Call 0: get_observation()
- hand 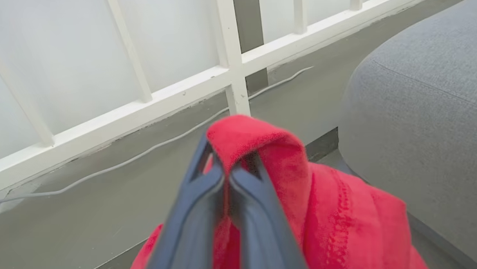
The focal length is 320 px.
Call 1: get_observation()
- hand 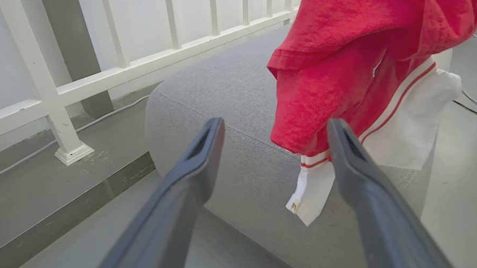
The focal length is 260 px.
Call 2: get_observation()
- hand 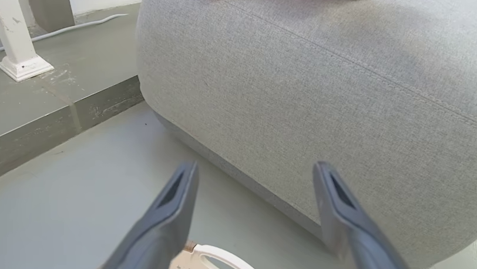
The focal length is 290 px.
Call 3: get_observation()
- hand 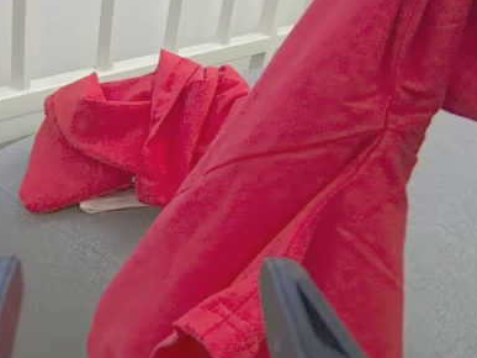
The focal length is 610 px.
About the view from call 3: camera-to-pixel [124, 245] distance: 48.6 centimetres
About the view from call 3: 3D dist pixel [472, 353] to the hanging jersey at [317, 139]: 30.8 centimetres
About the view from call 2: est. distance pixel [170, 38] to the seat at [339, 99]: 24.0 centimetres
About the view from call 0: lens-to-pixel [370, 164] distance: 55.9 centimetres
